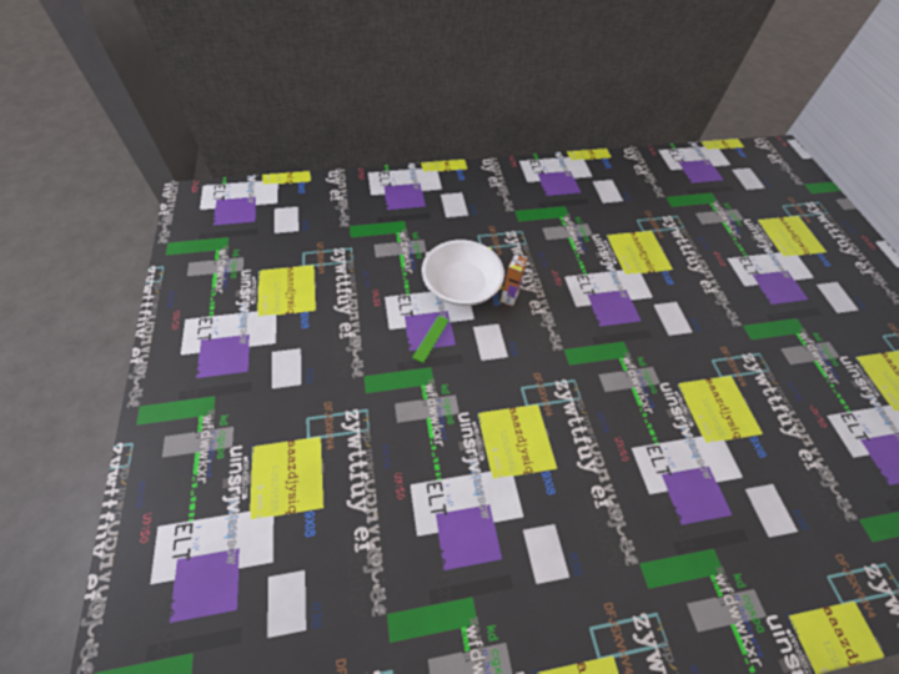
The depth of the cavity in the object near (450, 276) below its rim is 2 centimeters.
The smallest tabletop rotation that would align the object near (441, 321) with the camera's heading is 22 deg.
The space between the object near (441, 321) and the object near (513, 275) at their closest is 8 centimeters.
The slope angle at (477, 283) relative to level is 1 deg.
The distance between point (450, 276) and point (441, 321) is 8 centimeters.
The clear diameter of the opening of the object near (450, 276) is 10 centimeters.
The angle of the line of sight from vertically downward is 33 deg.
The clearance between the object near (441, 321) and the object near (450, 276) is 2 centimeters.
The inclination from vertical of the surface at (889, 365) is 90 deg.
